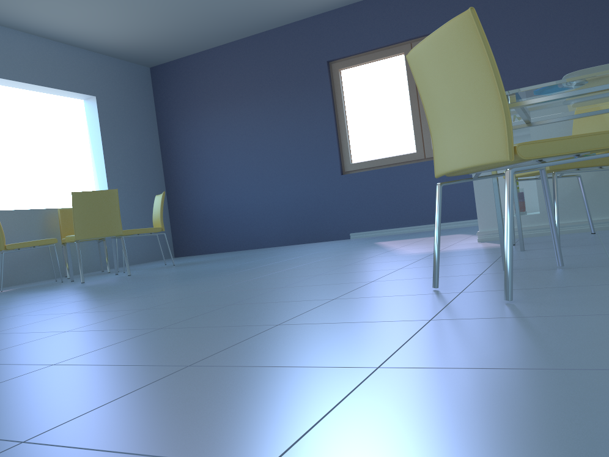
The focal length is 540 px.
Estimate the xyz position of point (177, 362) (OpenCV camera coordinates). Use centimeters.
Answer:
(-26, 27, 109)

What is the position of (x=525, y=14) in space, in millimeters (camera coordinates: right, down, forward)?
(2061, -1995, 5051)

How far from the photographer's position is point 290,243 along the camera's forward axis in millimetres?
6327

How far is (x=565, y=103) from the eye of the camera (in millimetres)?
2106

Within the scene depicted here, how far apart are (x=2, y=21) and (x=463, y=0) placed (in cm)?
443

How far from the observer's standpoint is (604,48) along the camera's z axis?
4.78 m

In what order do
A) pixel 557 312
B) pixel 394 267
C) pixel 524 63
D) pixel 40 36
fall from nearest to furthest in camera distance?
pixel 557 312 → pixel 394 267 → pixel 524 63 → pixel 40 36

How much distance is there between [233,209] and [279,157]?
900mm

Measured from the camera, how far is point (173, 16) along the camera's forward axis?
18.3ft

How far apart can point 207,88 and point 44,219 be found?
250cm

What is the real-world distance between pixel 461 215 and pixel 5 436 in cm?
509

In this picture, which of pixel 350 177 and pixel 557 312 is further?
pixel 350 177

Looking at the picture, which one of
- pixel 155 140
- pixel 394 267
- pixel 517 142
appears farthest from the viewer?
pixel 155 140

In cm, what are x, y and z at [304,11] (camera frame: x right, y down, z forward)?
(0, -234, 586)

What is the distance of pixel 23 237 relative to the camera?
523cm

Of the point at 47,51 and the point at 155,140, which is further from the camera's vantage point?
the point at 155,140

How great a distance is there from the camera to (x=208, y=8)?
5.47 meters

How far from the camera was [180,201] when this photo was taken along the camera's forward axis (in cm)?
702

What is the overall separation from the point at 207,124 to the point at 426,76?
18.1ft

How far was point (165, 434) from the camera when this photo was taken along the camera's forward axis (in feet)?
2.29

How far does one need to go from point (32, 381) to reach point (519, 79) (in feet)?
16.6

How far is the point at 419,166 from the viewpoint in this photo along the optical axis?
5.59 metres

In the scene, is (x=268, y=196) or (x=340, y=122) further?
(x=268, y=196)
